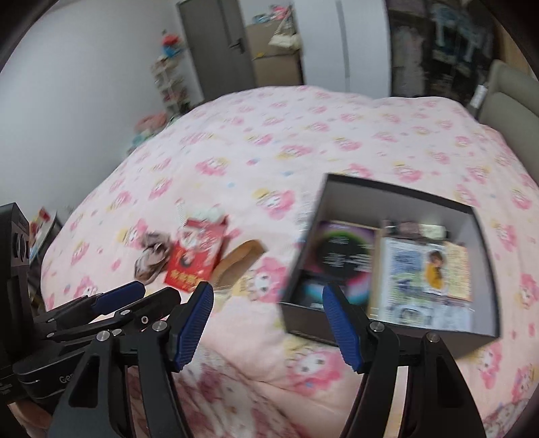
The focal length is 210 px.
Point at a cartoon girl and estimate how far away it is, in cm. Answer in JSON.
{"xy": [276, 202], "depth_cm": 44.2}
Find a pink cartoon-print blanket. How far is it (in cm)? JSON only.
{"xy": [255, 152], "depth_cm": 59.0}
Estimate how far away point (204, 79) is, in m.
2.157
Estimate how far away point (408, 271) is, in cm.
25.6
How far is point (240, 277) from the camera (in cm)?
33.6
